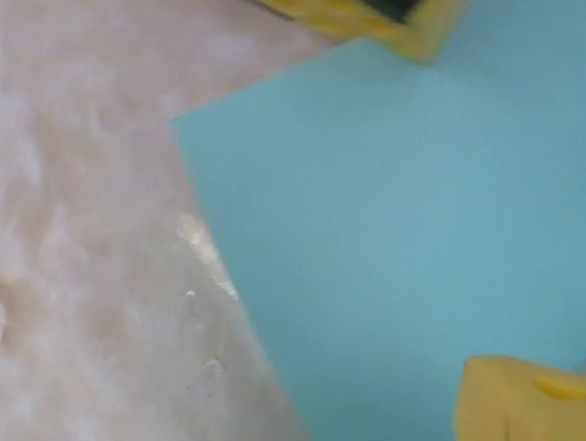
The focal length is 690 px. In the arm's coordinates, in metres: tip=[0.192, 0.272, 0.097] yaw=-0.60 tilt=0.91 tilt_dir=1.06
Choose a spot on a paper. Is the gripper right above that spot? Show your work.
Paper: pixel (523, 195)
Spot straight below the gripper: (253, 423)
Error right in the picture ≈ 0.075 m
Error up in the picture ≈ 0.055 m
Picture right, in the arm's axes = (cos(yaw), sin(yaw)) = (cos(-0.60), sin(-0.60)) = (0.825, -0.565)
Picture up, in the arm's axes = (-sin(yaw), cos(yaw)) = (0.565, 0.825)
Move = error right × picture right + error up × picture up = 0.075 × (0.825, -0.565) + 0.055 × (0.565, 0.825) = (0.093, 0.003) m
Goal = tip + move = (0.192, 0.272) + (0.093, 0.003) = (0.285, 0.275) m
Length of the move = √(0.093² + 0.003²) = 0.093 m
Lined up (within 0.02 m)? 0.093 ≥ 0.02, so no
